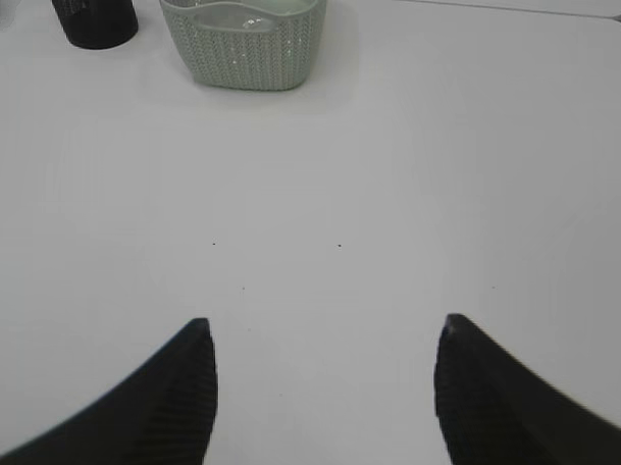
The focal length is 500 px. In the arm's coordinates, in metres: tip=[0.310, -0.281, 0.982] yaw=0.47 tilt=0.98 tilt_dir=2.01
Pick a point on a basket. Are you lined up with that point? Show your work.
Basket: at (244, 46)
Where the gripper would land if lowered vertically: (303, 456)
Error right in the picture ≈ -0.058 m
Error up in the picture ≈ 0.343 m
Picture right, in the arm's axes = (cos(yaw), sin(yaw)) = (cos(0.47), sin(0.47)) = (0.892, 0.453)
Picture up, in the arm's axes = (-sin(yaw), cos(yaw)) = (-0.453, 0.892)
Move = error right × picture right + error up × picture up = -0.058 × (0.892, 0.453) + 0.343 × (-0.453, 0.892) = (-0.207, 0.280) m
New position = tip + move = (0.310, -0.281) + (-0.207, 0.280) = (0.103, -0.001) m
Distance to move = √((-0.207)² + 0.280²) = 0.348 m
Lined up (within 0.02 m)? 0.348 ≥ 0.02, so no
